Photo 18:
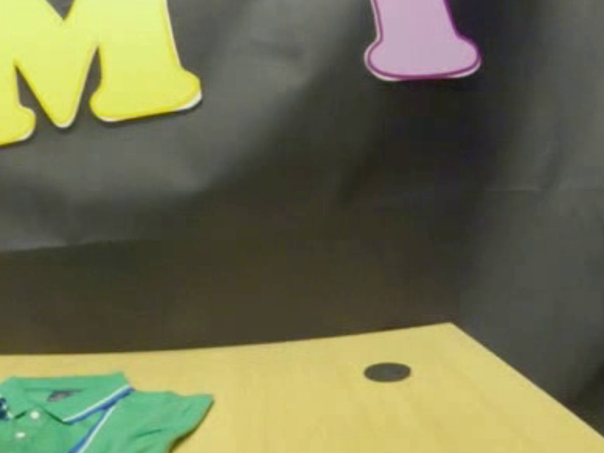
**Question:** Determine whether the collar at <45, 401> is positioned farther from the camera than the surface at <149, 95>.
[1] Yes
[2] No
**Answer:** [2]

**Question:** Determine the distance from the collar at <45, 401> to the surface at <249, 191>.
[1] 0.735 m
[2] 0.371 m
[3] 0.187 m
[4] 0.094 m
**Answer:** [2]

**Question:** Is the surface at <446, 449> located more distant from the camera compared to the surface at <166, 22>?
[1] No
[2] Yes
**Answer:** [1]

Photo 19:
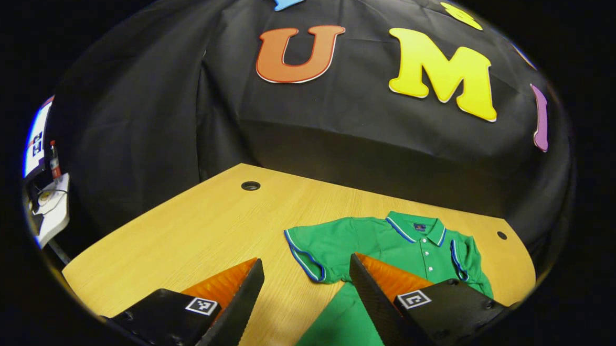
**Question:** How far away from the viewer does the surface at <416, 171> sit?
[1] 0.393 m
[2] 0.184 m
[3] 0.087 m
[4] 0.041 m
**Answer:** [1]

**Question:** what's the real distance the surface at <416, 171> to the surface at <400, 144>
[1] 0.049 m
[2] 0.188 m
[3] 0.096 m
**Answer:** [3]

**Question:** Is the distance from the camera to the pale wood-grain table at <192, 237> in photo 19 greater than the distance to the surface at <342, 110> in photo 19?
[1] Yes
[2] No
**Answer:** [2]

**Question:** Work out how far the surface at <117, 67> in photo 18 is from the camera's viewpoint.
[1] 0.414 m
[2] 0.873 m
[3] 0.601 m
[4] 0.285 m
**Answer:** [3]

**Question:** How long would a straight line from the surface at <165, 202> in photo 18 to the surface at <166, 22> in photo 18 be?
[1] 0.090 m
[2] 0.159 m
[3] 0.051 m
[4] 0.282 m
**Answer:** [4]

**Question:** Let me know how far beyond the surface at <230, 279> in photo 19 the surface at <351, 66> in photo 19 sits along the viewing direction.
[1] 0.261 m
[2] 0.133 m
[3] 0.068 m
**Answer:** [1]

